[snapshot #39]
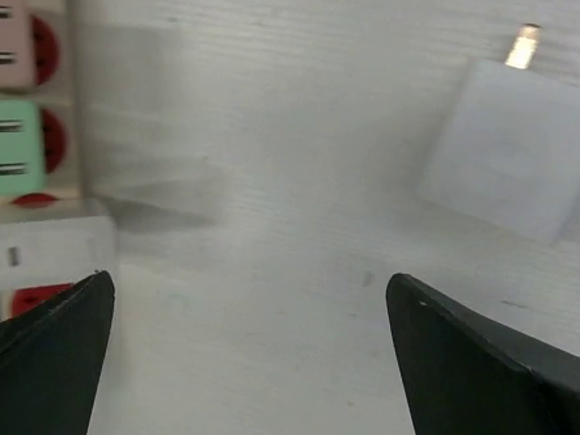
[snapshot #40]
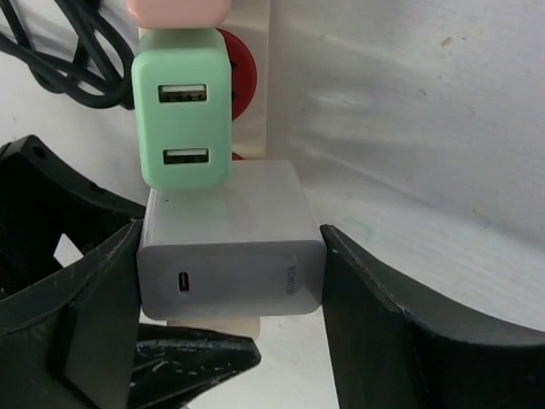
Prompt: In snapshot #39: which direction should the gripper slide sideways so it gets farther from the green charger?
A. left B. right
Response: B. right

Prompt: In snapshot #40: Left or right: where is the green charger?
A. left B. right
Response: A. left

